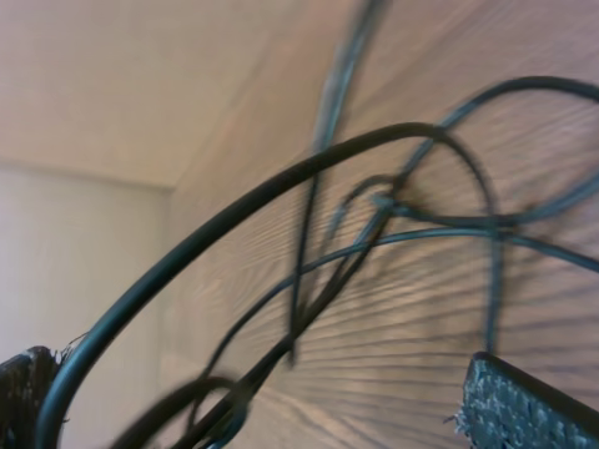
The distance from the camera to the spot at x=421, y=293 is 224 millimetres.
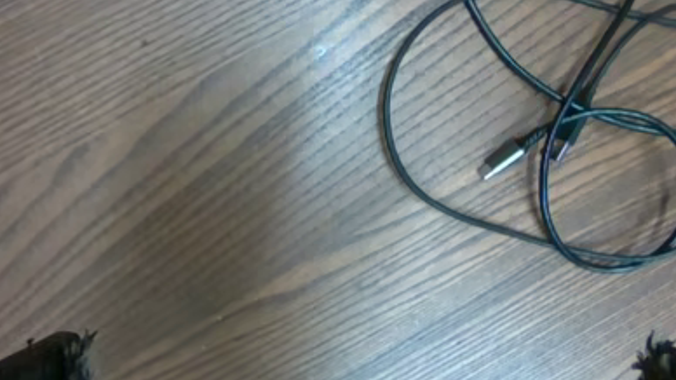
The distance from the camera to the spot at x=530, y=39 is 329 millimetres.
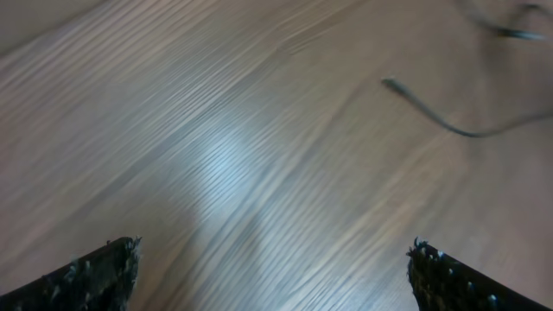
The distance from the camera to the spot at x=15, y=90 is 272 millimetres.
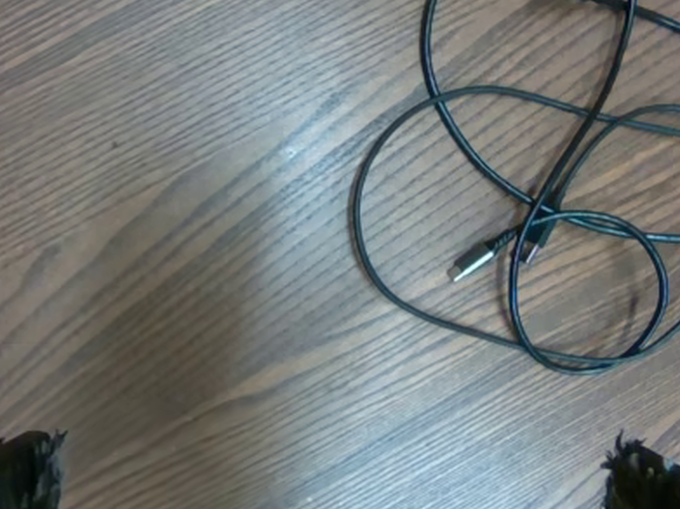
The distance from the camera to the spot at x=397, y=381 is 341 millimetres.
